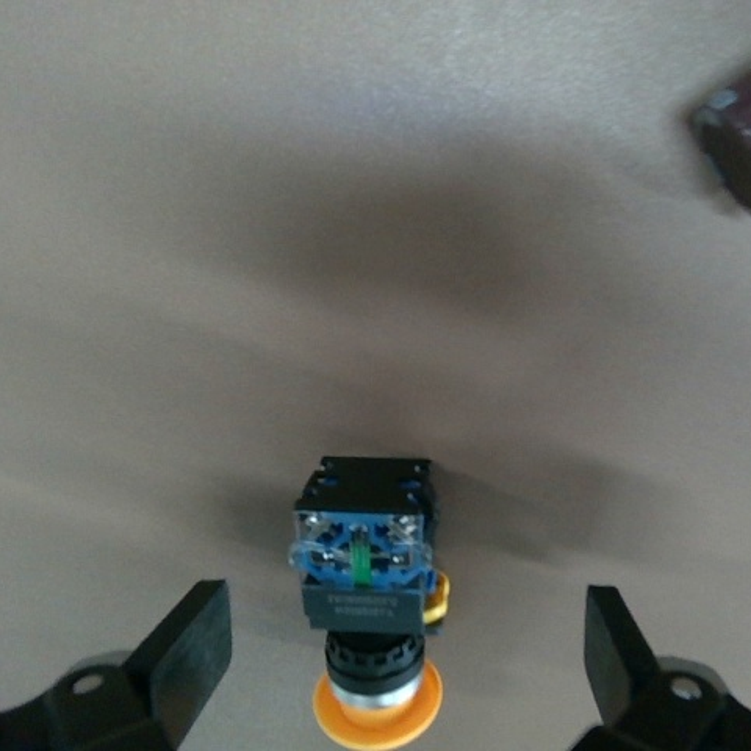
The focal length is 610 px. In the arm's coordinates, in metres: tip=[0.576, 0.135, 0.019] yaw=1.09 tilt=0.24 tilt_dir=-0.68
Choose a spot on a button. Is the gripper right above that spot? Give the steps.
Button: at (363, 603)
Spot straight below the gripper: (413, 598)
Gap right in the image ≈ -0.012 m
Gap up in the image ≈ 0.002 m
Image right, in the arm's axes = (cos(yaw), sin(yaw)) = (cos(1.09), sin(1.09)) = (0.462, 0.887)
Image up, in the arm's axes = (-sin(yaw), cos(yaw)) = (-0.887, 0.462)
Move = gap right * image right + gap up * image up = -0.012 * (0.462, 0.887) + 0.002 * (-0.887, 0.462) = (-0.007, -0.010) m
New position = tip + move = (0.576, 0.135) + (-0.007, -0.010) = (0.569, 0.125) m
Length of the move = sqrt((-0.007)^2 + (-0.010)^2) = 0.012 m
Lined up (within 0.02 m)? 0.012 < 0.02, so yes
